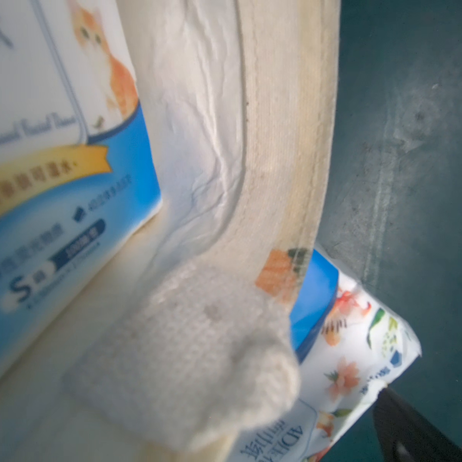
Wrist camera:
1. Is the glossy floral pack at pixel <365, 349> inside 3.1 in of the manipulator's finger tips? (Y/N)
Y.
